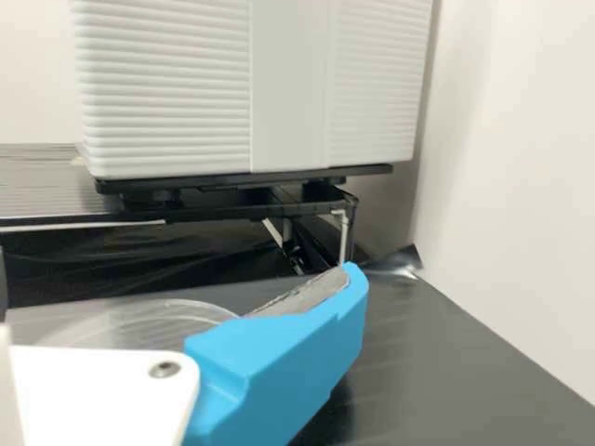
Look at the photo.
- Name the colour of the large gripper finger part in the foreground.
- The large gripper finger part is bright blue.
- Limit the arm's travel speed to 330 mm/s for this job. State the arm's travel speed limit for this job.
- 330 mm/s
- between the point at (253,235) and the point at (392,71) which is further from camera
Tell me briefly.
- The point at (253,235), I'd say.
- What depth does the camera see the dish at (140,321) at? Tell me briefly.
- Maybe 19.9 centimeters.
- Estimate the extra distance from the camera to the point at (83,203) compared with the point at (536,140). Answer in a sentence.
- That's about 8.9 centimeters.
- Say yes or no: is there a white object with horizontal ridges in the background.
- Yes, a white ridged object is in the background.
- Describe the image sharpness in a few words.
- Slightly soft and blurry
